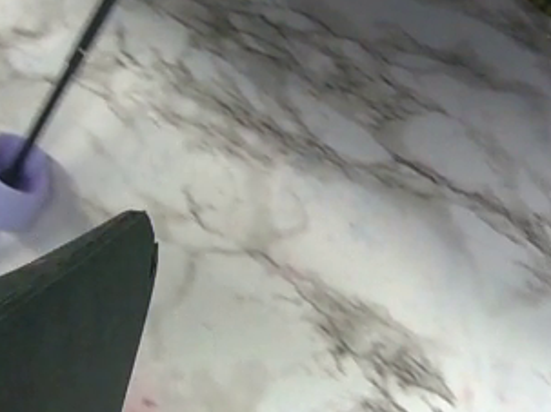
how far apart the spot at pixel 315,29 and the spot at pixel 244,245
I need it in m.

0.158m

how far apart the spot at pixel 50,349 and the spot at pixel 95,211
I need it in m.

0.289m

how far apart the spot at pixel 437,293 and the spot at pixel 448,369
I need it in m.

0.043m

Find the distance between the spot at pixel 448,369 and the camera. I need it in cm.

39.3cm

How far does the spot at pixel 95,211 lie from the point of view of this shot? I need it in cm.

39.4cm

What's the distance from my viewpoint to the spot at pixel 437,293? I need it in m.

0.409m

